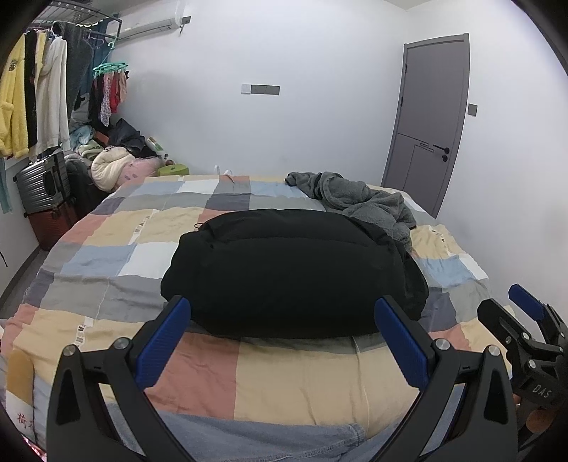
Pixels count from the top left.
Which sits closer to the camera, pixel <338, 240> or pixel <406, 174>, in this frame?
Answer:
Pixel <338, 240> is in front.
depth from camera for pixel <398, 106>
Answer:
Depth: 67.9 in.
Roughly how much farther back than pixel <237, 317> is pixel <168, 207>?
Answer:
18.1 in, approximately.
